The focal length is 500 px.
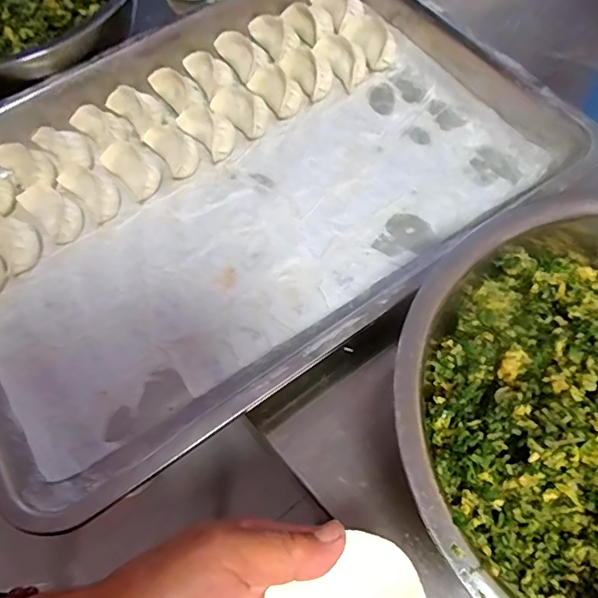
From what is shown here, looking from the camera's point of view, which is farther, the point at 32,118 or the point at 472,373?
the point at 32,118

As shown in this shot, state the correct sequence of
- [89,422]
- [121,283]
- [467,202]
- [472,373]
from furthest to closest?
[467,202] > [121,283] > [89,422] > [472,373]

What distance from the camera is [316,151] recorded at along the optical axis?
458 millimetres

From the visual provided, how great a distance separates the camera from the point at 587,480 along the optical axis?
0.251 metres

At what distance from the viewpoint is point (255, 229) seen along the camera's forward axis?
16.39 inches

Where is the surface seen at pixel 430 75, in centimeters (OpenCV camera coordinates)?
(12.1, -20.4, 49.5)

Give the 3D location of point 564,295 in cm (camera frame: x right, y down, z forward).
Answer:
(15.5, -0.1, 30.1)

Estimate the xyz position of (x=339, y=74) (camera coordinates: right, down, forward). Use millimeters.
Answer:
(37, -205, 490)

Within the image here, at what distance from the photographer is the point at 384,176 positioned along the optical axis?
44.4 cm

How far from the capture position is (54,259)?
406 millimetres

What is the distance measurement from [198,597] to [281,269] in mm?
255

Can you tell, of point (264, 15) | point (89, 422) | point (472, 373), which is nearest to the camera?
point (472, 373)

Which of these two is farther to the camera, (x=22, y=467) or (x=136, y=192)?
(x=136, y=192)

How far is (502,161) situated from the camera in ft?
1.464

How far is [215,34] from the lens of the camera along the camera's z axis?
50.2 cm

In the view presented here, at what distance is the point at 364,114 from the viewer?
1.562 ft

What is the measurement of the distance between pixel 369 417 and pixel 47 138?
0.364m

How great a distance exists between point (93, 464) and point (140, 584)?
0.157 metres

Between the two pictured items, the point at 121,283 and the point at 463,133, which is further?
the point at 463,133

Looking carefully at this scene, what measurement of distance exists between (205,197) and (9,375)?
0.207 m

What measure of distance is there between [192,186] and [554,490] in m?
0.348

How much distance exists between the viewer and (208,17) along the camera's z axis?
1.605 ft

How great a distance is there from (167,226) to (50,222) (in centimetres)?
9.1
